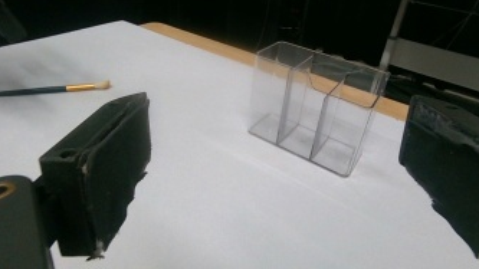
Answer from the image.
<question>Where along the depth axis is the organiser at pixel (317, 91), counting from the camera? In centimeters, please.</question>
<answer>30.4 cm</answer>
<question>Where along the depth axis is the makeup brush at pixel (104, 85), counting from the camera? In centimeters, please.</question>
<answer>43.4 cm</answer>
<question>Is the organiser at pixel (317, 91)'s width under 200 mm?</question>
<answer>yes</answer>
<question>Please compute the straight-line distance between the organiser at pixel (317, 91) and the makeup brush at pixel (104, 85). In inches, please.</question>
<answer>11.6 in</answer>
